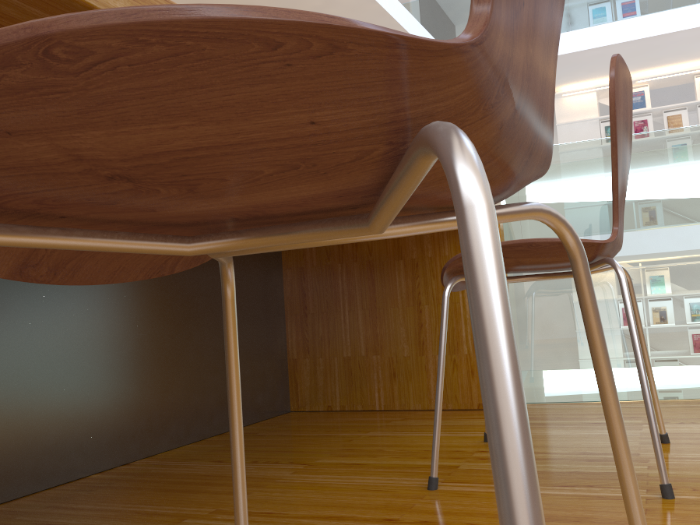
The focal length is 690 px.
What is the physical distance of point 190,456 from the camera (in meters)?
1.61

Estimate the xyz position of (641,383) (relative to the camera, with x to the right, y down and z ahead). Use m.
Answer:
(0.45, 0.18, 1.05)

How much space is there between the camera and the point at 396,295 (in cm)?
211

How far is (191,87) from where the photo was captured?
0.24 m

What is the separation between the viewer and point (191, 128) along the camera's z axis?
254 mm

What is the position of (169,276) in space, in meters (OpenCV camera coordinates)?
(-0.46, 0.03, 1.75)

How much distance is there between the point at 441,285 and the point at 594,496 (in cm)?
106

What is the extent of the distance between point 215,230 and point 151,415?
1305 millimetres

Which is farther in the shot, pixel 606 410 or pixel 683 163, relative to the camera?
pixel 683 163

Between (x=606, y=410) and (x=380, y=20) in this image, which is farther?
(x=380, y=20)

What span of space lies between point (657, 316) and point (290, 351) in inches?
44.1

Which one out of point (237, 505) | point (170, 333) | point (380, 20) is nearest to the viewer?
point (237, 505)

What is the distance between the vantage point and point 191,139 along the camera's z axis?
10.2 inches

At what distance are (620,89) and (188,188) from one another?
97 centimetres

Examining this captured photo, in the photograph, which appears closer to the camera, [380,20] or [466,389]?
[466,389]

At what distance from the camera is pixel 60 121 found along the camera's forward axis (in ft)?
0.85

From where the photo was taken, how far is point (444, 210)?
0.43 meters

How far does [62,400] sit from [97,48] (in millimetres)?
1331

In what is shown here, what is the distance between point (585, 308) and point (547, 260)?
27.1 inches

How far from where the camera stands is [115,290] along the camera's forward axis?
157cm

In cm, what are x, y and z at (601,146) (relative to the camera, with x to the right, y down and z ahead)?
(74, -34, 202)

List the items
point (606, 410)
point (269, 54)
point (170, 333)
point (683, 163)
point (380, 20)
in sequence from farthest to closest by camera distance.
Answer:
point (380, 20), point (683, 163), point (170, 333), point (606, 410), point (269, 54)

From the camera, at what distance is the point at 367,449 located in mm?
1538
